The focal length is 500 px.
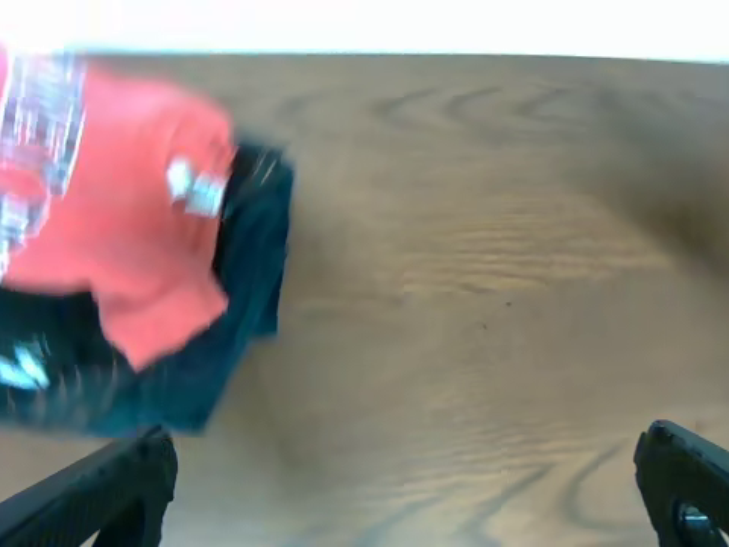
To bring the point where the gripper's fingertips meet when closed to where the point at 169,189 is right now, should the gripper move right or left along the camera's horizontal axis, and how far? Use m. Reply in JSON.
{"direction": "left", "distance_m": 0.151}

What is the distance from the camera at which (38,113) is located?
13.77 inches

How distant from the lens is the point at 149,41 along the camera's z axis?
0.59m

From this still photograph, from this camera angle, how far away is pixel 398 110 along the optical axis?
2.017ft

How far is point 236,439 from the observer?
16.92 inches

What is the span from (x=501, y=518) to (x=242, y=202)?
0.36 meters

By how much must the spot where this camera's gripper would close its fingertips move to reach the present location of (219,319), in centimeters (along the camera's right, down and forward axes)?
(-12.4, 0.4, 31.5)

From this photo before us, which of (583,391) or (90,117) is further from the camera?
(583,391)

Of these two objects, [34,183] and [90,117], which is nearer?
[34,183]

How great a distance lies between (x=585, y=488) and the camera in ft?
1.48

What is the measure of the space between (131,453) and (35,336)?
1.105 ft

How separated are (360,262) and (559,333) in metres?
0.23

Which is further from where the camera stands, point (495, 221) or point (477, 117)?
point (477, 117)

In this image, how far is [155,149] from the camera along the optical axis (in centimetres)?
38.9

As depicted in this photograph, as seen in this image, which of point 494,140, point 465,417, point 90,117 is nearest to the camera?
point 90,117

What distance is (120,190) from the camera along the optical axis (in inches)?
14.34

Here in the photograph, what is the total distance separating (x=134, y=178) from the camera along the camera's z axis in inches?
14.63

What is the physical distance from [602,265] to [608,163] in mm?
162

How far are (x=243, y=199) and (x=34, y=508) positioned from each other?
15.50 inches

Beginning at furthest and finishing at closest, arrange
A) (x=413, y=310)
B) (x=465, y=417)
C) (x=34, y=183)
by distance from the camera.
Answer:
(x=413, y=310)
(x=465, y=417)
(x=34, y=183)

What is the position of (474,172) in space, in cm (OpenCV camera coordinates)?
(13.4, -12.3, 59.1)

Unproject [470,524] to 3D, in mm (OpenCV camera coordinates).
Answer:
(93, 221, 424)

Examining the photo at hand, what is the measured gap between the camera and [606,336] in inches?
20.55

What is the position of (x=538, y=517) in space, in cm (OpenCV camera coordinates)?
(15.8, 22.2, 43.3)

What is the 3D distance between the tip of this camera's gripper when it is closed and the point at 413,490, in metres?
0.37

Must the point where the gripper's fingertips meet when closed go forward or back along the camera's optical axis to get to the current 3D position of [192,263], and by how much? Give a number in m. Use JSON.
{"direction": "forward", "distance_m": 0.270}

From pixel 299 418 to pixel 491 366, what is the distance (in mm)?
193
